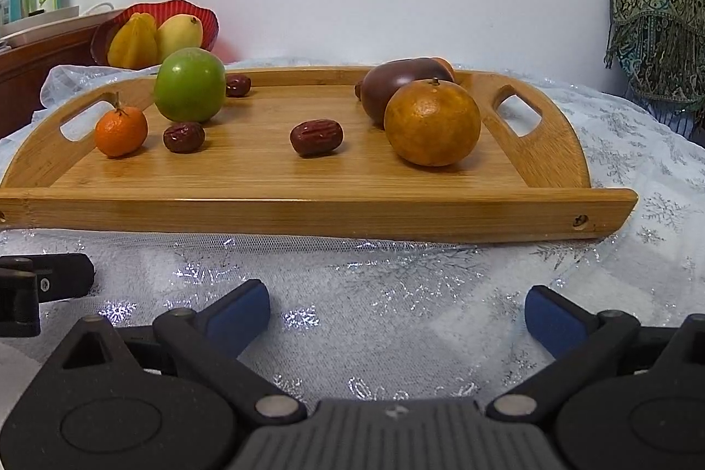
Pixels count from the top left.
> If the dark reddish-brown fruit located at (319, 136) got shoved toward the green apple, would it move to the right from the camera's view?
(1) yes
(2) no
2
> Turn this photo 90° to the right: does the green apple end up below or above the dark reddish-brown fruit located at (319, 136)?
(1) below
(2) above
2
